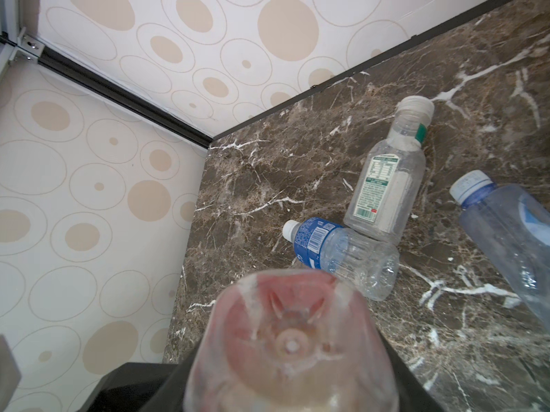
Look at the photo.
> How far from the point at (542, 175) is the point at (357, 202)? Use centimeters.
Approx. 16.9 cm.
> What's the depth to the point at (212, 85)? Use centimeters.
Approx. 54.3 cm.
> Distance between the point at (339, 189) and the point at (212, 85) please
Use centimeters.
Approx. 39.0 cm.
